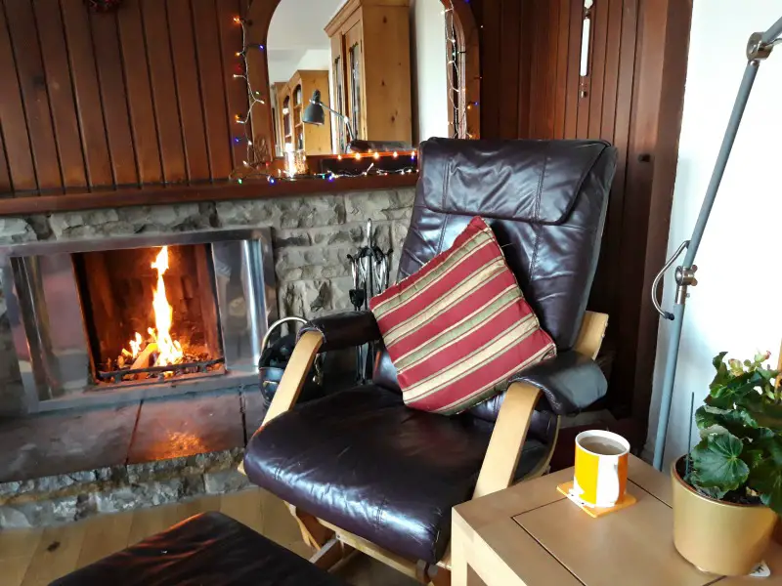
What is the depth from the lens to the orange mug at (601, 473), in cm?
106.3
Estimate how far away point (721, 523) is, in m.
0.874
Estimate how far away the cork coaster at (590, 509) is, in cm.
106.6
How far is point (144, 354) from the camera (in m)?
2.547
